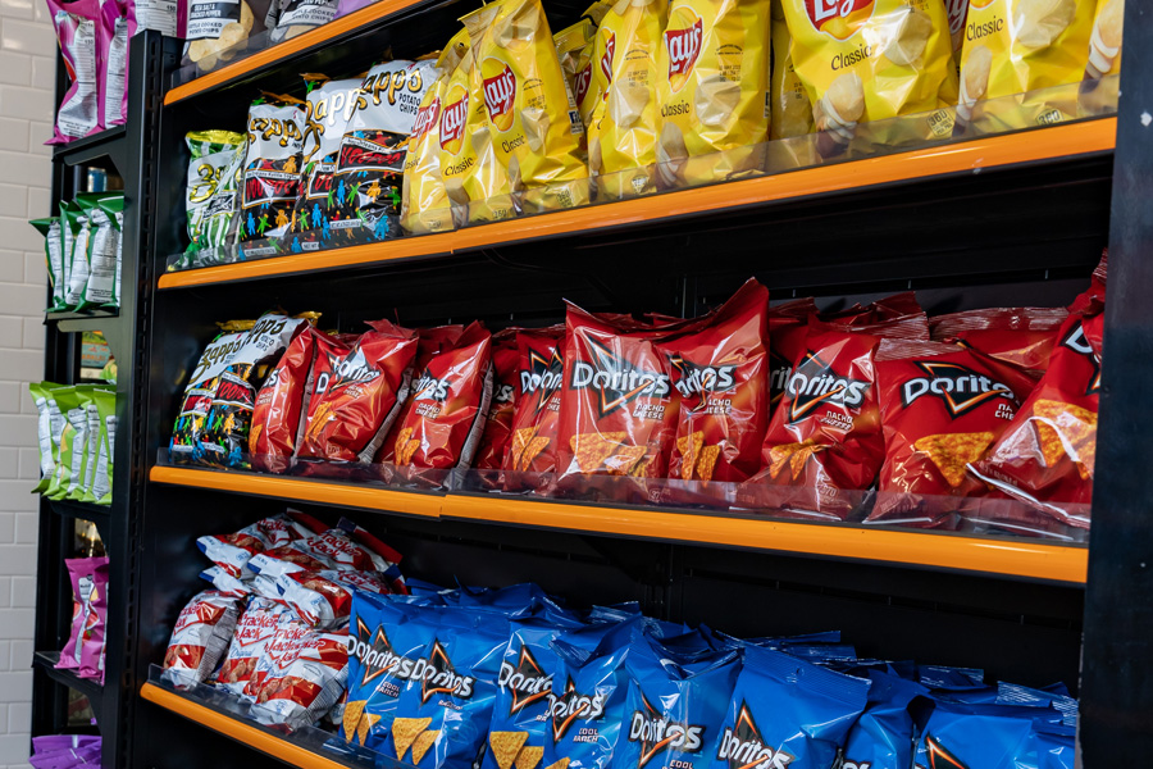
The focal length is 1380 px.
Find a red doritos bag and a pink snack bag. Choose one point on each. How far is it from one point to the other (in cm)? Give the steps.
Red doritos bag: pixel (1054, 431), depth ≈ 121.1 cm
Pink snack bag: pixel (83, 605), depth ≈ 234.7 cm
Offset in the image plane ≈ 130.2 cm
Depth offset = 234.7 − 121.1 = 113.6 cm
Straight-line distance = √(offset in the image plane² + depth offset²) = √(130.2² + 113.6²) = 172.8 cm
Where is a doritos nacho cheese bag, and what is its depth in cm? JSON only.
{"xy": [721, 390], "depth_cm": 144.0}
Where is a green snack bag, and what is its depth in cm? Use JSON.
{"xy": [105, 445], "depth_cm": 222.7}
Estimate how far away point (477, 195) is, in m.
1.601
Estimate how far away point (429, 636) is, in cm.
170.0
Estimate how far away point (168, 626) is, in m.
2.043
